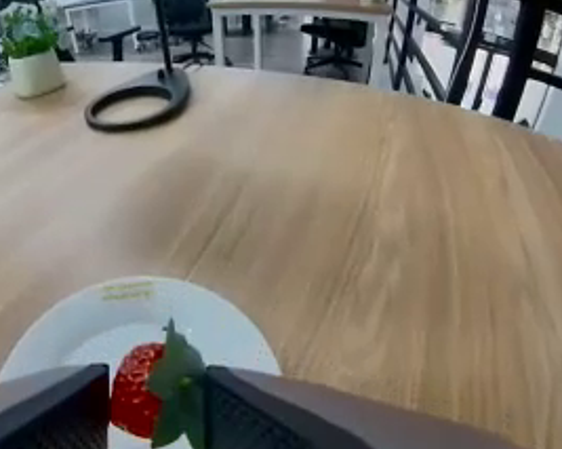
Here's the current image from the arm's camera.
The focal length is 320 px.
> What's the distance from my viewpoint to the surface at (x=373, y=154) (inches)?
Around 13.7 inches.
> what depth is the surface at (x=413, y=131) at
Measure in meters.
Around 0.404 meters.
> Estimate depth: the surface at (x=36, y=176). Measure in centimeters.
Around 26.4 centimeters.
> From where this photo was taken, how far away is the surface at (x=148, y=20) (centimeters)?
Around 368.8 centimeters.
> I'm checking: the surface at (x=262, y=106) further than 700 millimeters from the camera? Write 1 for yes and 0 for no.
0
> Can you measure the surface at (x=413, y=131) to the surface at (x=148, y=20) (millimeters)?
Around 4684 millimeters.
